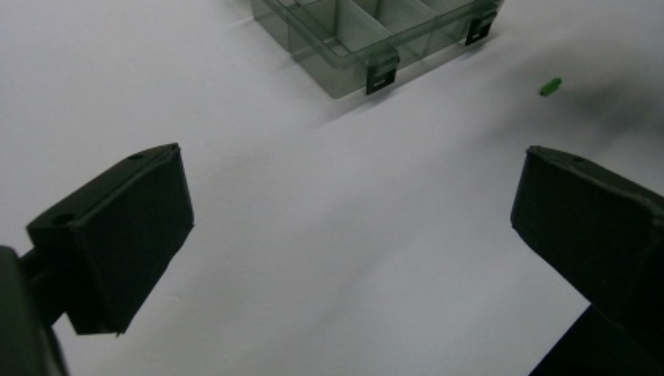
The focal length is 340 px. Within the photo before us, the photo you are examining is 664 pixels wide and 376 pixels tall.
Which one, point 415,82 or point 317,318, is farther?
point 415,82

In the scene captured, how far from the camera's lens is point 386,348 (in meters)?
0.174

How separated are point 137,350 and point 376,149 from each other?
7.10 inches

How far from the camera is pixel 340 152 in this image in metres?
0.234

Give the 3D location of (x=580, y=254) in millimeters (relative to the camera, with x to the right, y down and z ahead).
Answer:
(53, 14, 72)

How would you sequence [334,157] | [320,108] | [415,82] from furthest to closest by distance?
1. [415,82]
2. [320,108]
3. [334,157]

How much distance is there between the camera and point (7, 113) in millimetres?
225

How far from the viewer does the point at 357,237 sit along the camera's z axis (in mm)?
204

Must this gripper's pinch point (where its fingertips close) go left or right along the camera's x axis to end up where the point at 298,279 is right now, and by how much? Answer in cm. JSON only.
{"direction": "left", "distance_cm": 2.3}

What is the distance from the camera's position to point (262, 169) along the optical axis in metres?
0.222

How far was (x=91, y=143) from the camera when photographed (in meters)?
0.220

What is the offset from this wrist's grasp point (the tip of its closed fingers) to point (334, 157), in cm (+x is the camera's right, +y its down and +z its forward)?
(-0.3, -1.6, 12.4)

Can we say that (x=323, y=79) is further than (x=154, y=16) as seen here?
No

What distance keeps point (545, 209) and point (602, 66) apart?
1.081 feet

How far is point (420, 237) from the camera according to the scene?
0.207 m

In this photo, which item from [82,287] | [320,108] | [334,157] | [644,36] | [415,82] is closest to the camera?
[82,287]

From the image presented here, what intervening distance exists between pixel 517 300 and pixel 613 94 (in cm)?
22.5

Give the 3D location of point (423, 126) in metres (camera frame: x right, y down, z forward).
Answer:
(0.068, -0.046, 0.254)

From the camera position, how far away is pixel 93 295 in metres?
0.061

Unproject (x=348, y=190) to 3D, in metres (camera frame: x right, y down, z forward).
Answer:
(0.010, 0.001, 0.220)

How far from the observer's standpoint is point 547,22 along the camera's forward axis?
1.120 feet

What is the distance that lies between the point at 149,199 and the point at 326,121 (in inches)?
7.23

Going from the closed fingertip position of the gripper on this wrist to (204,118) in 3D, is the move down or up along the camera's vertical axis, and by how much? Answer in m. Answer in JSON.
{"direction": "up", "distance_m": 0.045}

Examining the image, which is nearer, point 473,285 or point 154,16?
point 473,285

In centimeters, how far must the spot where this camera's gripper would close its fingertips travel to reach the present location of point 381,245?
10.5

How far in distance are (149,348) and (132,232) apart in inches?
4.92

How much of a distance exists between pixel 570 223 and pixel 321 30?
0.837ft
